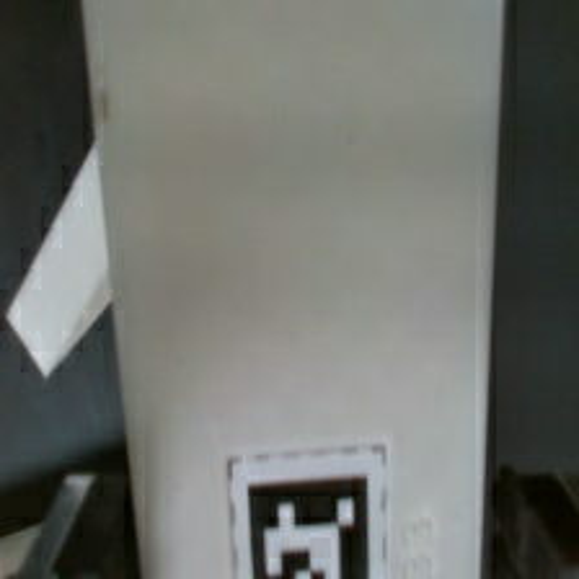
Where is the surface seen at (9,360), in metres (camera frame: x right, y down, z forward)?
(-0.168, 0.025, 0.242)

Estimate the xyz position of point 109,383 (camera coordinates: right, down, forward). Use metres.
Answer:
(-0.109, 0.033, 0.243)

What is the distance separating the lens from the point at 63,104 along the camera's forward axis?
219 millimetres

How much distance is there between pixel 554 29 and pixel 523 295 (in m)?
0.081

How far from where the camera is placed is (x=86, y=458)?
9.88 inches

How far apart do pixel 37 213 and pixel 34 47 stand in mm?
50

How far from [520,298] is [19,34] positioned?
0.931ft

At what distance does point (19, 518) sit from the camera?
25.8 cm

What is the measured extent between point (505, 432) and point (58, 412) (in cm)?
26.8

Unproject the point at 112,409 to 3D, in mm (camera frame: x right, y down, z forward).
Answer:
(-109, 42, 246)

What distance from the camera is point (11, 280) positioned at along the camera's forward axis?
234mm

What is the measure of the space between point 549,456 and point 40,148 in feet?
1.017

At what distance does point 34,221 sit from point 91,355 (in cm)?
5.2

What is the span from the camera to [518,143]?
0.719 ft

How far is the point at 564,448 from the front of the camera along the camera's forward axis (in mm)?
247

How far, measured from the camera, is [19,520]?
0.258 meters

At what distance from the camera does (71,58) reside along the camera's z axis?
0.215m

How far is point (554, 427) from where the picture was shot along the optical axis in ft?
0.802
